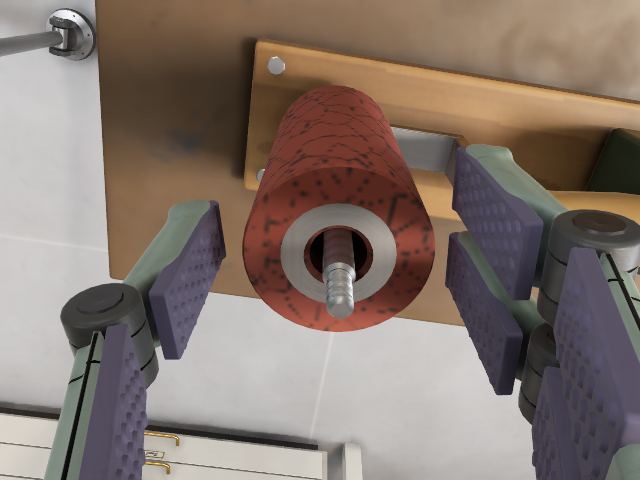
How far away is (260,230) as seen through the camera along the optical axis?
12.4 cm

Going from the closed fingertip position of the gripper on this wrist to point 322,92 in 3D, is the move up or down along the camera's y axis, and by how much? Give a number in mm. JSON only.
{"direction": "up", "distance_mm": 61}

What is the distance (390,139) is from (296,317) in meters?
0.065

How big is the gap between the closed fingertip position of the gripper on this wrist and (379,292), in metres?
0.016

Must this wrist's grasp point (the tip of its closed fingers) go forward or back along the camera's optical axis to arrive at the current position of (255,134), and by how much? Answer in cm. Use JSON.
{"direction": "forward", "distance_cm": 10.0}

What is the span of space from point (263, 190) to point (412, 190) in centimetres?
3.7

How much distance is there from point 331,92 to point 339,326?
0.097m

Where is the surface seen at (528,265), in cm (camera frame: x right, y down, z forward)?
(4.0, 0.5, 9.5)

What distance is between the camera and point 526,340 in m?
0.110

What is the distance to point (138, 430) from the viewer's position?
0.084 meters

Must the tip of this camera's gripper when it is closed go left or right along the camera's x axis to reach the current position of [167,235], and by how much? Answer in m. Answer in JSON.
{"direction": "left", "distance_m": 0.042}

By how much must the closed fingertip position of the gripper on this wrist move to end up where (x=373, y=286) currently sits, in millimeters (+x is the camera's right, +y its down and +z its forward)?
(10, 10, 1)

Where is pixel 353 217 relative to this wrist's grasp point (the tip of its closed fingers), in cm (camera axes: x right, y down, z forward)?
(0.4, -0.8, -0.8)

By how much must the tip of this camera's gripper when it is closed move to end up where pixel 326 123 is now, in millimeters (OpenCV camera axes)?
(-2, -38, 19)

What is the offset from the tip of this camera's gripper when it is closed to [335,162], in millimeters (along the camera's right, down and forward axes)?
(-1, -21, -14)

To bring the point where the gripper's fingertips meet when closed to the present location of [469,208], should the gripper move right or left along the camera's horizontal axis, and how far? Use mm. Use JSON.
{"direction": "right", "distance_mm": 34}

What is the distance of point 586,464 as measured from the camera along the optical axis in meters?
0.062

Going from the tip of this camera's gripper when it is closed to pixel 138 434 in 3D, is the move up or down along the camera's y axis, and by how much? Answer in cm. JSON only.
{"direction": "down", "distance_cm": 3.0}

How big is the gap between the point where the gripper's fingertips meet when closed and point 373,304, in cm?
1.9

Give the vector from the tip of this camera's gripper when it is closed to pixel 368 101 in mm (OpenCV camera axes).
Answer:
(15, -57, 63)
